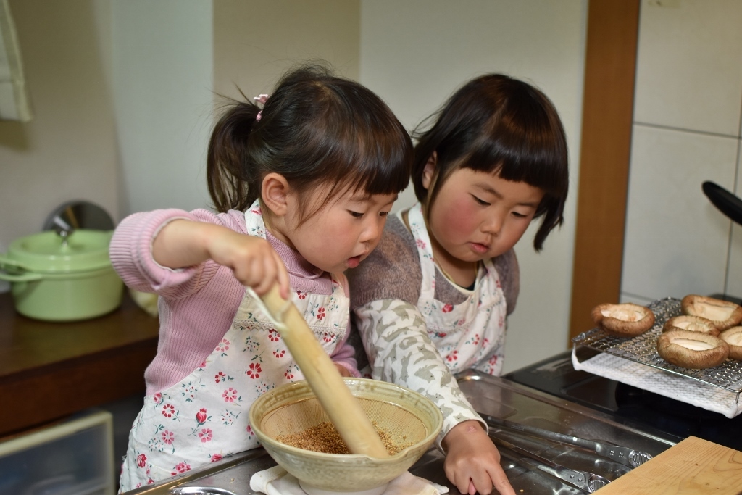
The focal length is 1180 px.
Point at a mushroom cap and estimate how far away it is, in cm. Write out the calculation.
Location: (691, 348)
Edges: (656, 344), (729, 354)
Apparent size = sqrt((729 - 656)^2 + (354 - 344)^2) = 74 px
Physical size ≈ 9.1 cm
Distance from the camera = focal length * physical size / apparent size = 1180 * 9.1 / 74 = 145.1 cm
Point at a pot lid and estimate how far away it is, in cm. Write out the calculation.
Location: (62, 251)
Edges: (7, 254), (107, 248)
Apparent size = sqrt((107 - 7)^2 + (254 - 248)^2) = 100 px
Physical size ≈ 18.0 cm
Distance from the camera = focal length * physical size / apparent size = 1180 * 18.0 / 100 = 212.4 cm
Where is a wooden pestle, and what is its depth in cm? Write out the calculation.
Location: (325, 379)
Edges: (269, 291), (374, 456)
Apparent size = sqrt((374 - 269)^2 + (456 - 291)^2) = 196 px
Physical size ≈ 20.1 cm
Distance from the camera = focal length * physical size / apparent size = 1180 * 20.1 / 196 = 121.0 cm
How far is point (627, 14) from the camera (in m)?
2.095
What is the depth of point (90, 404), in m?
2.059
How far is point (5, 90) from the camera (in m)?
2.024
